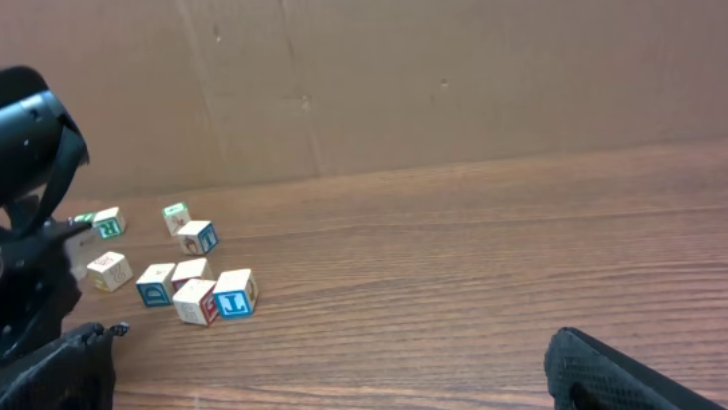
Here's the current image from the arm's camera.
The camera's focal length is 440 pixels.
Can you see the blue-lettered cube? Format: JSON
Answer: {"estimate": true}
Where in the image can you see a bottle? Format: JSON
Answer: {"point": null}
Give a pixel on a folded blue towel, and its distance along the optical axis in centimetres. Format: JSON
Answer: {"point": null, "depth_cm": null}
Given the spot at pixel <266, 231> and the spot at pixel <434, 403>, return the one closer to the camera. Format: JSON
Answer: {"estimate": "spot at pixel <434, 403>"}
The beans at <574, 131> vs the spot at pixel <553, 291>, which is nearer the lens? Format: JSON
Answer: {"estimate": null}
